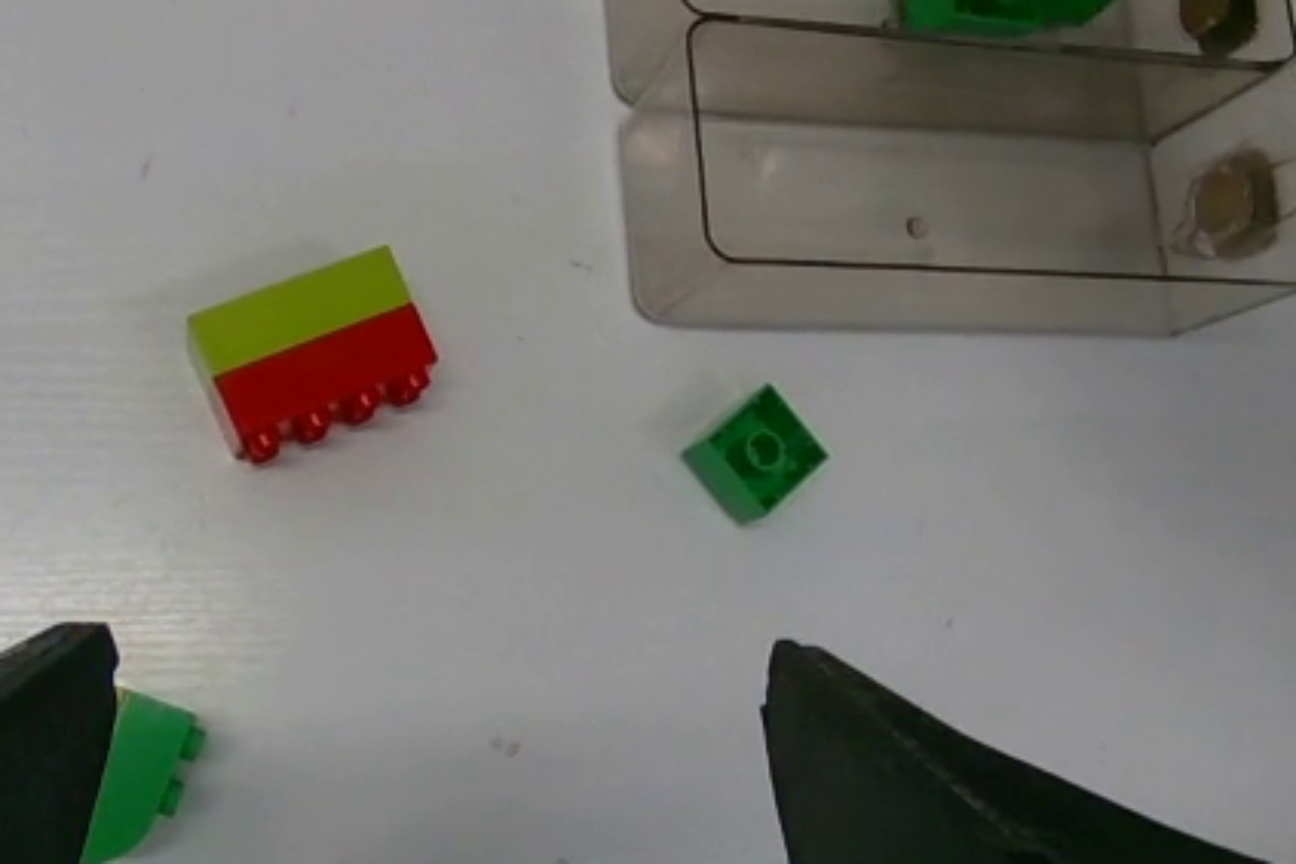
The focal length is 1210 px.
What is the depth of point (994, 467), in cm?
43.1
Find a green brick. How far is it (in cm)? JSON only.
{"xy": [764, 451], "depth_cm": 39.2}
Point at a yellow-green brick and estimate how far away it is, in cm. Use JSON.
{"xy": [363, 286], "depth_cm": 35.2}
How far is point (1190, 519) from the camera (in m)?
0.45
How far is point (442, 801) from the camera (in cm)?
36.7
